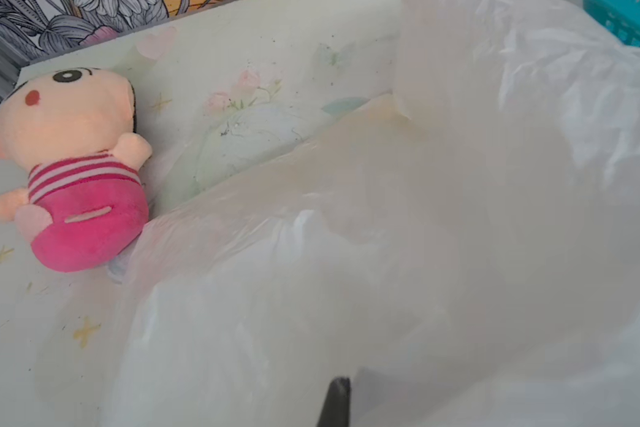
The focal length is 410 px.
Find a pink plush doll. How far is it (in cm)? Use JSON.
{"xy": [64, 123], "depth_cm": 33.9}
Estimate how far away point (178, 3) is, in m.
0.526
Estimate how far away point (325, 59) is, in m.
0.428
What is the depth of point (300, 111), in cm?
40.2
